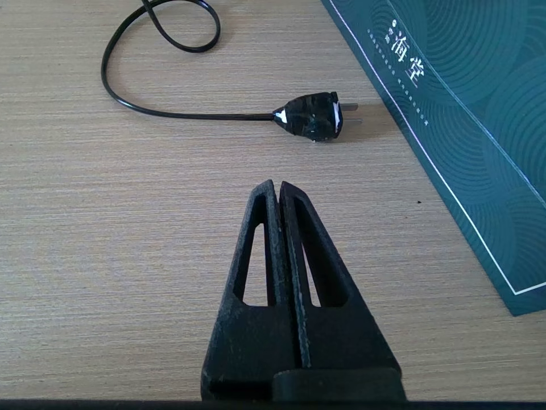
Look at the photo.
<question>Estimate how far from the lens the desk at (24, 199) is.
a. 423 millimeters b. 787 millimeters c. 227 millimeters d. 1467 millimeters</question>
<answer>c</answer>
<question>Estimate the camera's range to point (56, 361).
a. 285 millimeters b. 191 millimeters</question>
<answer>b</answer>
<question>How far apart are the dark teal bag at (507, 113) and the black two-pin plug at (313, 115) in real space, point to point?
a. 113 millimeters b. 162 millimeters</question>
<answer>a</answer>
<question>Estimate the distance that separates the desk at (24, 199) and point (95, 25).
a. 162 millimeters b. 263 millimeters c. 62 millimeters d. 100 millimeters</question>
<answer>a</answer>
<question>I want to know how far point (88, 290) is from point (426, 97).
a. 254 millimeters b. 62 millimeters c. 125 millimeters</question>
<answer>a</answer>
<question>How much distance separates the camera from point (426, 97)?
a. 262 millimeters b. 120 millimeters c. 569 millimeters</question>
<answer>a</answer>
